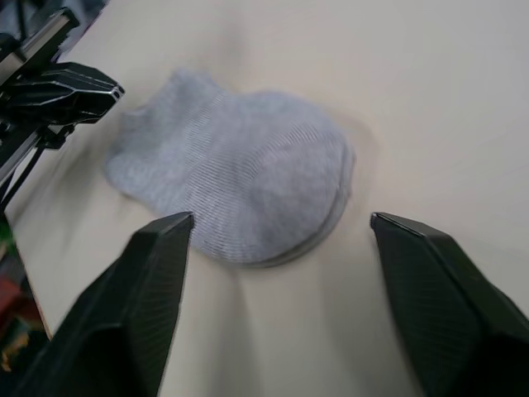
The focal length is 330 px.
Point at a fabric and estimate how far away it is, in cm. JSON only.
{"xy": [258, 163], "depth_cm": 13.5}
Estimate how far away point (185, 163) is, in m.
0.18
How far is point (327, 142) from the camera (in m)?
0.12
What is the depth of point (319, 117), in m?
0.14
